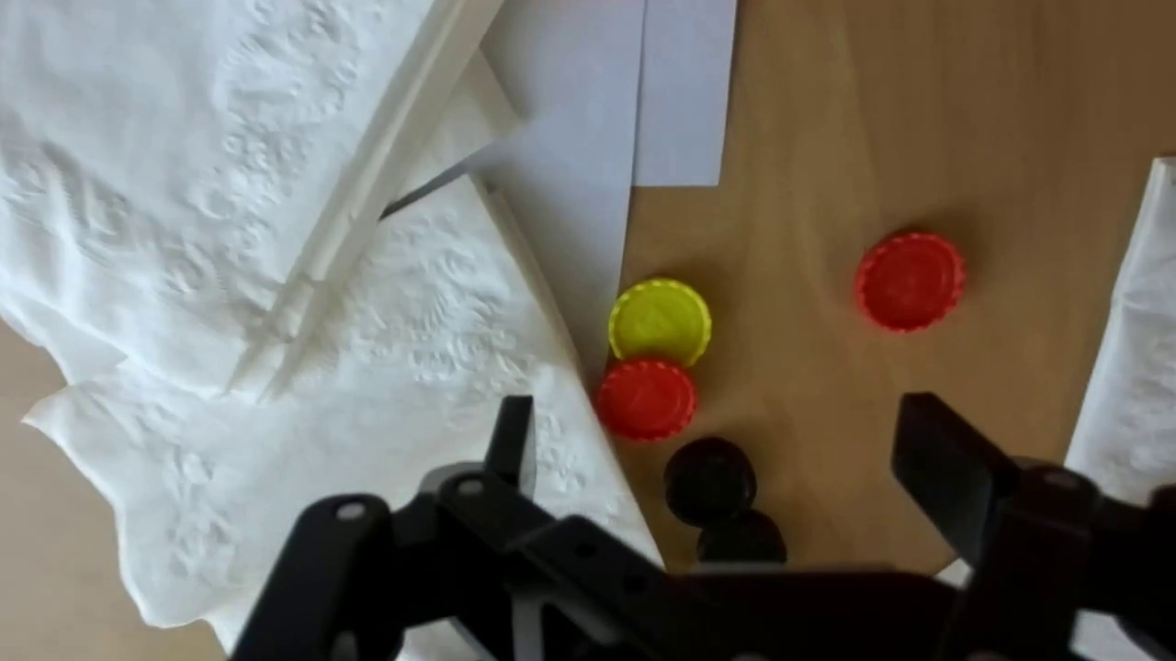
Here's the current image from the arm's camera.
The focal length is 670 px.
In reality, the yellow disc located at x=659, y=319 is 0.031 meters wide.
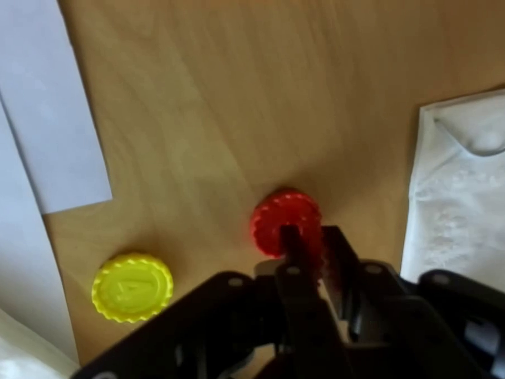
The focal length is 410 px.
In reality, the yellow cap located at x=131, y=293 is 0.031 meters wide.
